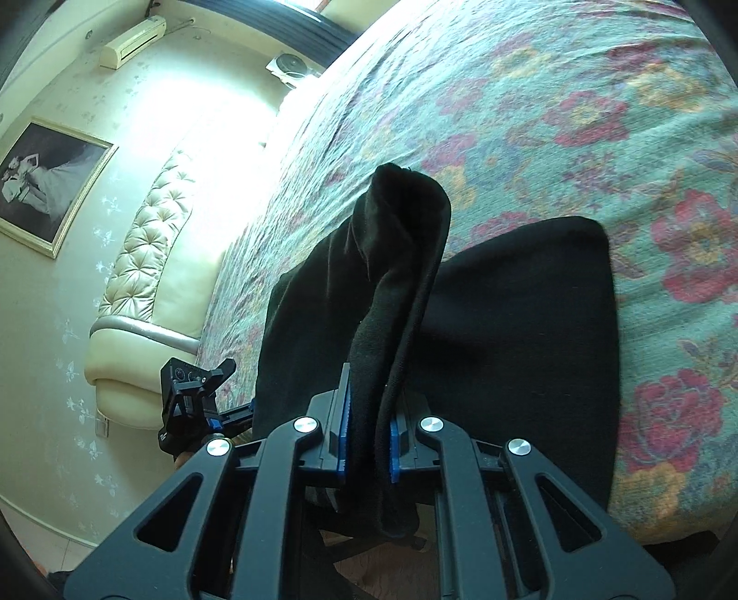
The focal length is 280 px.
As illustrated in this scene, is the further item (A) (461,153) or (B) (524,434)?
(A) (461,153)

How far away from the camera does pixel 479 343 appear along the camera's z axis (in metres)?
0.141

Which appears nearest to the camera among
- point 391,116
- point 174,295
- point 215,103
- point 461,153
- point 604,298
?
point 604,298

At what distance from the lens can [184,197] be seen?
4.143ft

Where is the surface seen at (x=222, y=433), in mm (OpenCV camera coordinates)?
(-204, 189, 319)

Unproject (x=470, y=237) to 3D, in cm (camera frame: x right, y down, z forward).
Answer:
(8.5, -5.0, 22.8)

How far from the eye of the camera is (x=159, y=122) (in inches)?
53.16

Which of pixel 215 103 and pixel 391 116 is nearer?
pixel 391 116

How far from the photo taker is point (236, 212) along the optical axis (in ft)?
4.585

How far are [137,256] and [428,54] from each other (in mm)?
1493

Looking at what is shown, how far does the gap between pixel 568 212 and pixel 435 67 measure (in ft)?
1.360

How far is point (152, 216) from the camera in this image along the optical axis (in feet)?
3.811

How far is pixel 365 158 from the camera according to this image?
1.476ft

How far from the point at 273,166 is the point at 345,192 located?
33.85 inches

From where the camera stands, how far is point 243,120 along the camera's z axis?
157.2 centimetres

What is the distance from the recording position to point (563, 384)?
0.104 metres

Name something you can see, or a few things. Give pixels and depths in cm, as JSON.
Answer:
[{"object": "black pants", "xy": [521, 323], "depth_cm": 12.8}, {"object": "tufted cream headboard", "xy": [152, 259], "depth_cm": 111.0}]

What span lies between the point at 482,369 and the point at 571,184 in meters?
0.159
